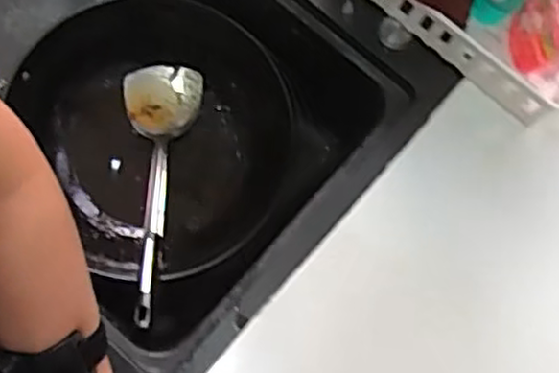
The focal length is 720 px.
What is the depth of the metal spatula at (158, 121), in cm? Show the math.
Edges: (150, 66), (149, 327)
True size ~ 30.0 cm
Size in the image = sqrt((150 - 149)**2 + (327 - 66)**2) = 261 px
Depth = focal length * true size / size in the image = 720 * 30.0 / 261 = 82.8 cm
